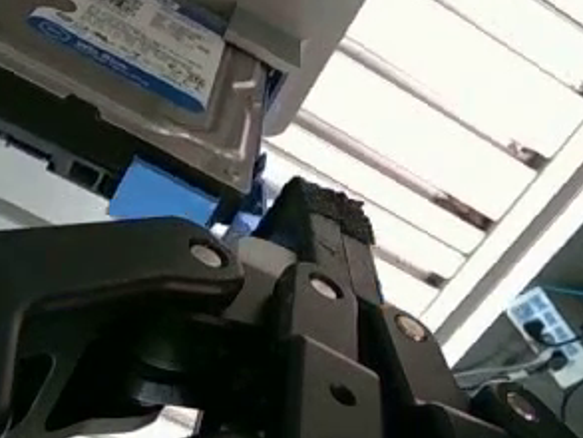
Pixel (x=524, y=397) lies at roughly 5 in from the camera.
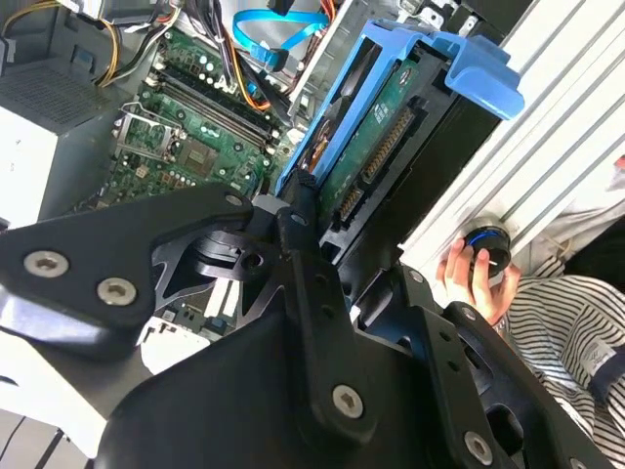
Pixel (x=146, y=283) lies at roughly 3 in from the camera.
